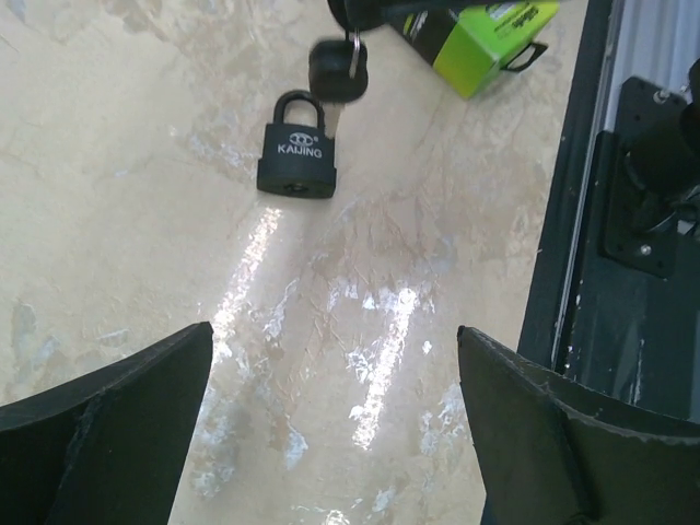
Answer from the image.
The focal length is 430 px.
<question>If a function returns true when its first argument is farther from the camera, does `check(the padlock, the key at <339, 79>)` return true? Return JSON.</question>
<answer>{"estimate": "yes"}</answer>
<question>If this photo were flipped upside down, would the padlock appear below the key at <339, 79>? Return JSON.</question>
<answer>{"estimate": "no"}</answer>
